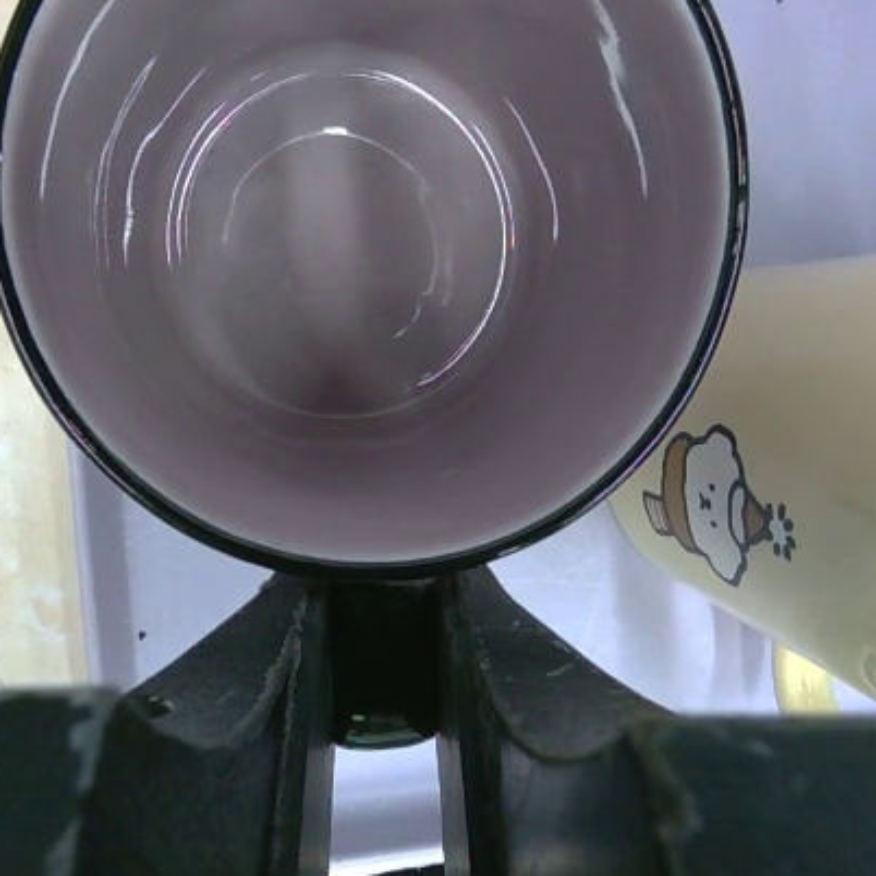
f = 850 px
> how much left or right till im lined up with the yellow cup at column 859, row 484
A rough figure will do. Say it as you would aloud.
right by six centimetres
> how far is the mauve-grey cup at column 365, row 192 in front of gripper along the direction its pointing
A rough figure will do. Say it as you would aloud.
six centimetres
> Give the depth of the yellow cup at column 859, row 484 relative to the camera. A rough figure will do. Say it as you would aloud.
twelve centimetres
